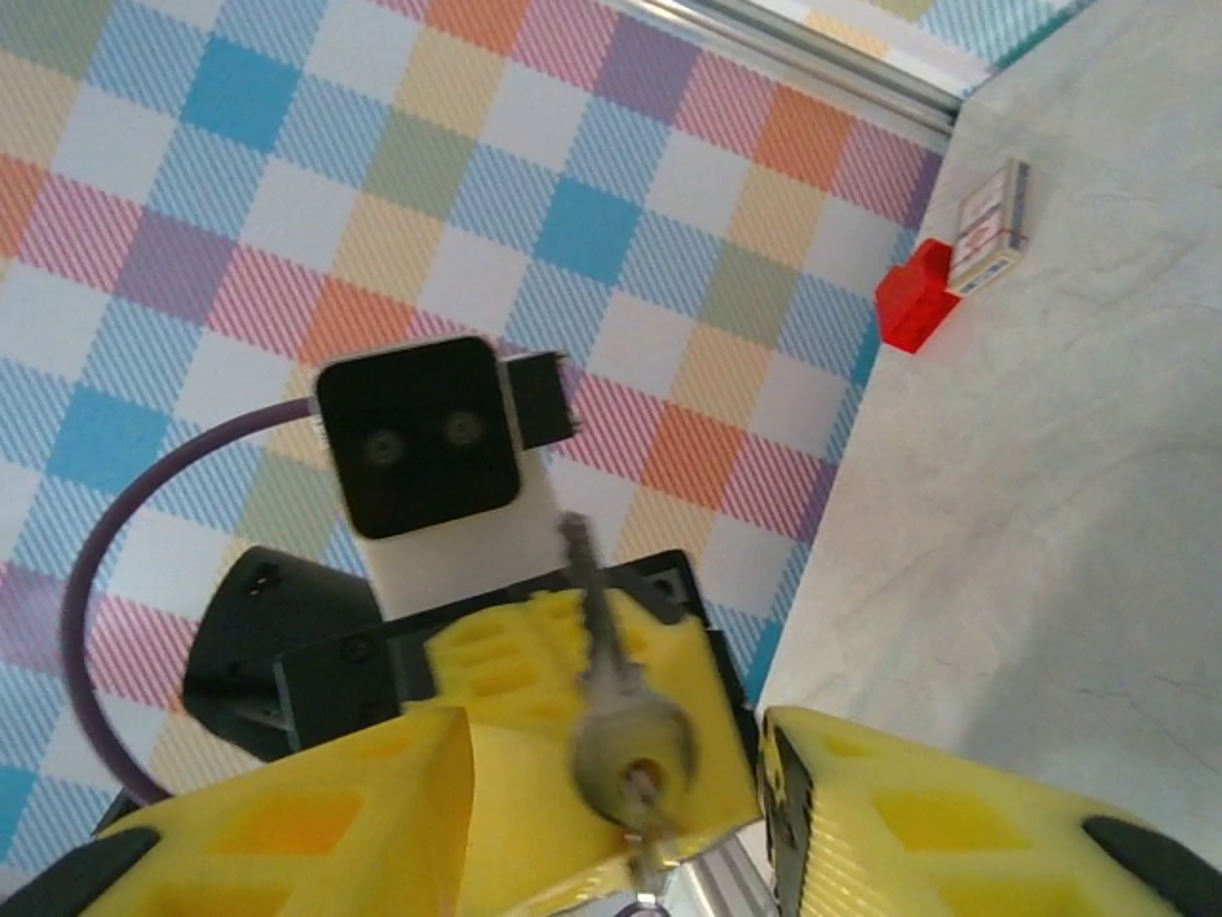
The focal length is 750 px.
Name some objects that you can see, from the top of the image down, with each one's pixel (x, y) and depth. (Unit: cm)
small matchbox: [990, 239]; 53.6 cm
red plastic block: [913, 298]; 59.5 cm

